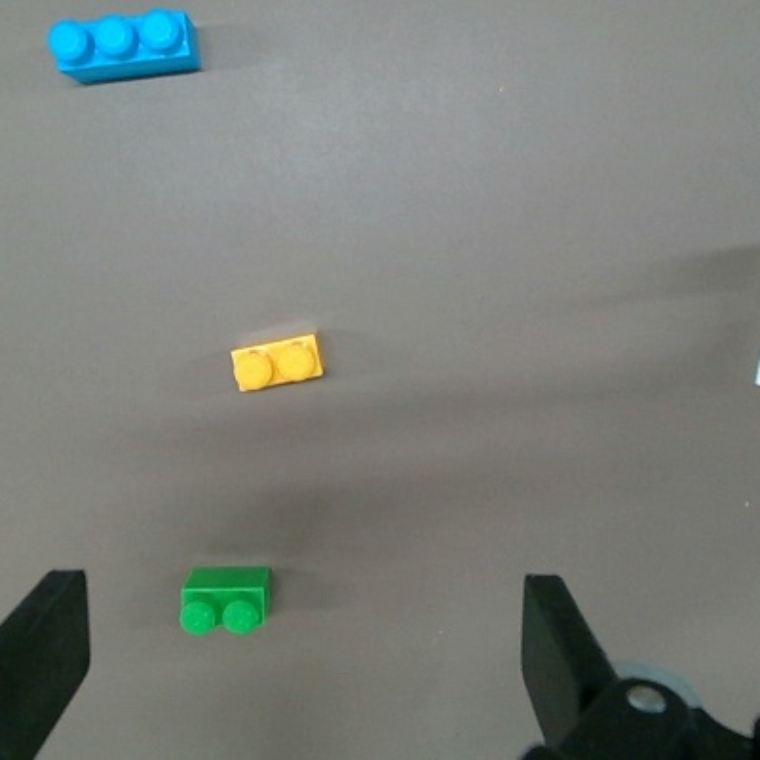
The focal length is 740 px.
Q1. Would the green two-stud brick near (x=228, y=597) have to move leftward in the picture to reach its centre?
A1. no

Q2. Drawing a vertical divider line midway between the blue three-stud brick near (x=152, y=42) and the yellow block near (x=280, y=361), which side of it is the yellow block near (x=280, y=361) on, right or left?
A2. right

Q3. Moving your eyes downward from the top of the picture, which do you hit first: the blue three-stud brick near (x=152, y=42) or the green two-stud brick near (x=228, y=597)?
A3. the blue three-stud brick

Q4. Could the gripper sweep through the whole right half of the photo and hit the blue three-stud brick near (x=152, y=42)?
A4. no

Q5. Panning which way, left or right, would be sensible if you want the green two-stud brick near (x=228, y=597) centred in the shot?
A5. left

